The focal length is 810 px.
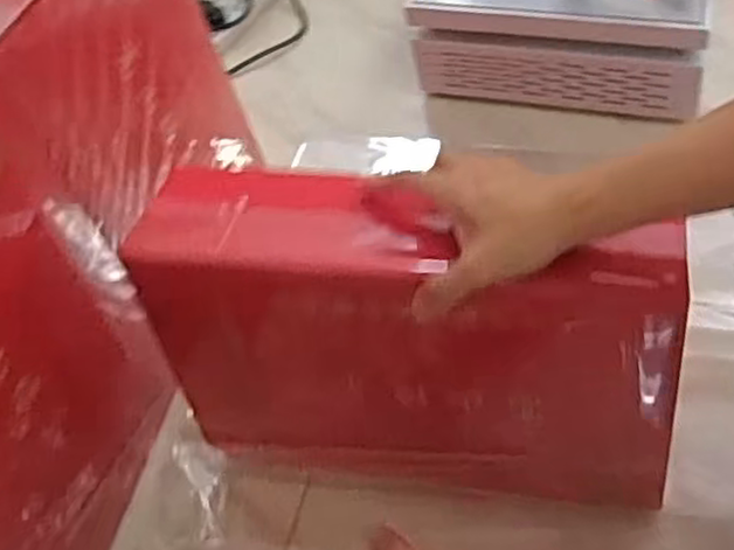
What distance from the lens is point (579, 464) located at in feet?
1.954

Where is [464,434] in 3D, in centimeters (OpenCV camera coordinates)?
(7.5, 10.9, 59.9)

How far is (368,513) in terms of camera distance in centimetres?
70.4

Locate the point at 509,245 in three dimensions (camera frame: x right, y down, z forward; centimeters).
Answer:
(8.2, -1.8, 45.0)

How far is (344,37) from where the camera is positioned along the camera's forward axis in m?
1.037

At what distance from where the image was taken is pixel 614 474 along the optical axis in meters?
0.598

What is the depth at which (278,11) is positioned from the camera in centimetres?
107.0

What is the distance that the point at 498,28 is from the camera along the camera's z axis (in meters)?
0.815

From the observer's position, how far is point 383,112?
0.965m

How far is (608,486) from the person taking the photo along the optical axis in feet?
1.994

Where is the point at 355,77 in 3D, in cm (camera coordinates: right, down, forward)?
(-0.9, -25.0, 99.7)

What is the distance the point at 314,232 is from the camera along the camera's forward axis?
534 mm
